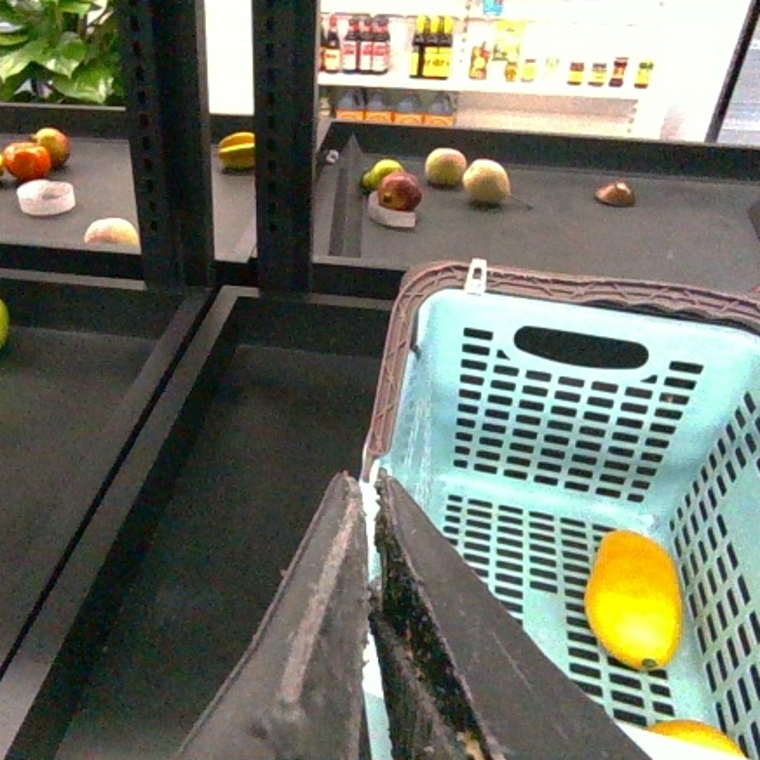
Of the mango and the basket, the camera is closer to the mango.
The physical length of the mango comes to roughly 10.4 centimeters.
